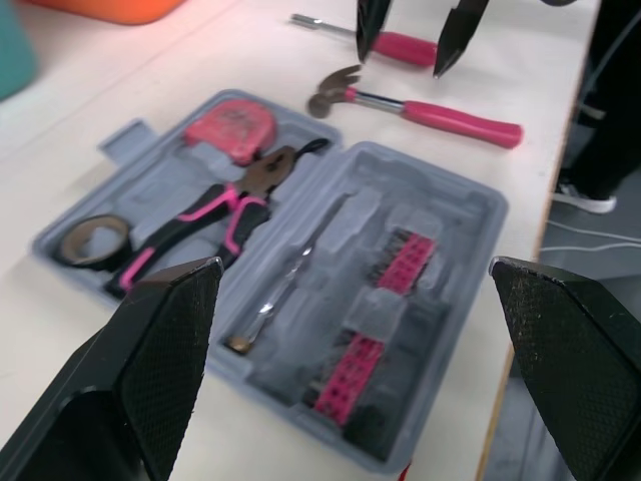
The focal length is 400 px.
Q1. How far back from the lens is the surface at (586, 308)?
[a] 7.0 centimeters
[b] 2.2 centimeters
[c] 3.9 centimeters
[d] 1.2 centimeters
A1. a

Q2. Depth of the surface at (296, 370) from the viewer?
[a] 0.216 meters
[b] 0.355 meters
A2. a

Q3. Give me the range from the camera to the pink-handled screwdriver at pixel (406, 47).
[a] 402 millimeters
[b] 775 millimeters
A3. a

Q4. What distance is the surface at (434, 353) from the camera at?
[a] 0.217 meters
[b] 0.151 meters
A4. a

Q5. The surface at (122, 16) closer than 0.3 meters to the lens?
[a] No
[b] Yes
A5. a

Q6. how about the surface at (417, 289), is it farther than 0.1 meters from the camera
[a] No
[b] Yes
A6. b

